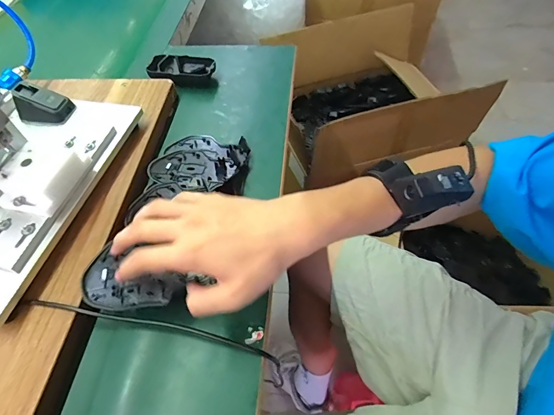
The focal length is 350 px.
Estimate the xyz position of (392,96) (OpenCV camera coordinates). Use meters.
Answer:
(0.365, -0.355, 1.107)

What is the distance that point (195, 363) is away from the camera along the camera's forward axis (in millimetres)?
327

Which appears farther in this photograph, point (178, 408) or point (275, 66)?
point (275, 66)

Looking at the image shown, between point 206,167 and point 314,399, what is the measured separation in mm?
663

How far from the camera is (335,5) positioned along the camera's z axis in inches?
51.80

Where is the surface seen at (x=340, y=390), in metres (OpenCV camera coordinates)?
(0.168, 0.491, 0.934)

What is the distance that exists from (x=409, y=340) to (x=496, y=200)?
9.89 inches

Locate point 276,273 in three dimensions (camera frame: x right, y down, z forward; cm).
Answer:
(-0.1, 5.4, 28.5)

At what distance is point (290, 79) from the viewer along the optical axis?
0.555 meters

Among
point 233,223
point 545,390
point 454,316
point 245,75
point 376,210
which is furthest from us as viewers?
point 245,75

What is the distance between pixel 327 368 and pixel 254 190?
48.3 cm

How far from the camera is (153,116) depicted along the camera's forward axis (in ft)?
1.609

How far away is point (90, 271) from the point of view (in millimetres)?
342

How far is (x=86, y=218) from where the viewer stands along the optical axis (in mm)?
383

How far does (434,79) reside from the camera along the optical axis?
1979mm

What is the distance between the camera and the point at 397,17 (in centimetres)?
109.1

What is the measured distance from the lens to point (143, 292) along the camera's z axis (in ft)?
1.069

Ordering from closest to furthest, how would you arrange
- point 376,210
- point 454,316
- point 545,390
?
point 376,210
point 545,390
point 454,316

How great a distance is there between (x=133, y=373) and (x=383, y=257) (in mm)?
377

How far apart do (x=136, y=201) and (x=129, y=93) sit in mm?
207

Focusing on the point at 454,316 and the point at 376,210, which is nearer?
the point at 376,210

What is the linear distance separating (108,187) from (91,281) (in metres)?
0.124

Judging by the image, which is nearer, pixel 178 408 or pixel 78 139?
pixel 178 408
